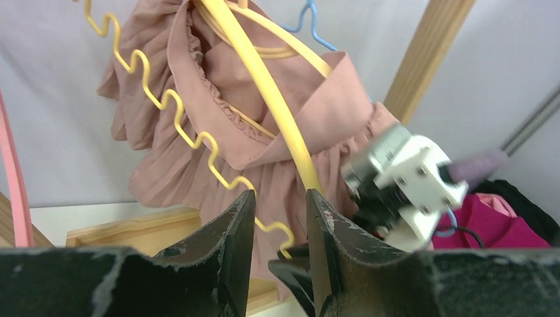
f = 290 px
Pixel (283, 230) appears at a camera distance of 27.8 centimetres.
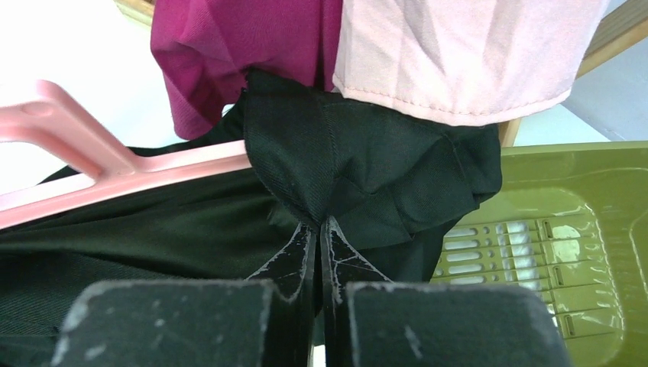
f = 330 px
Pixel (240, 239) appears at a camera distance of 16.2 centimetres.
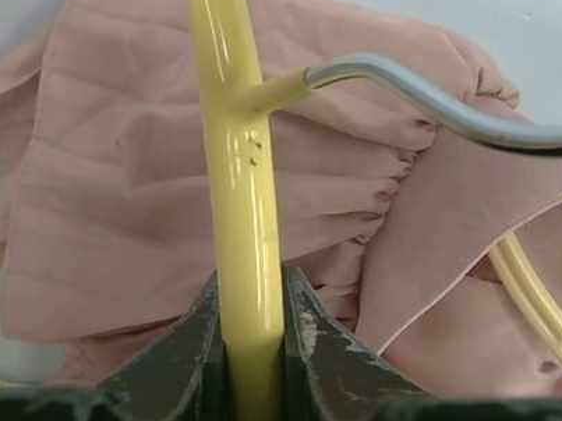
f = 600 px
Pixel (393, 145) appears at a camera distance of 16.8 centimetres.
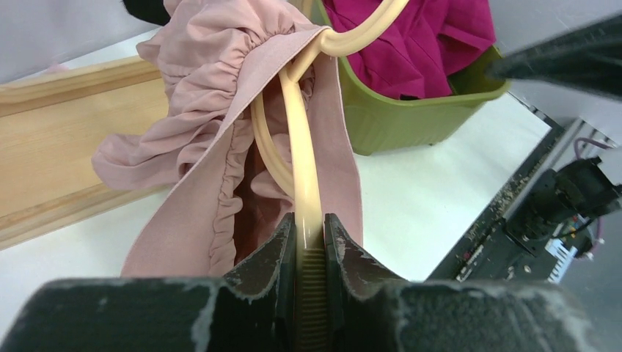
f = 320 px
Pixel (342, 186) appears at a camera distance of 17.9 centimetres.
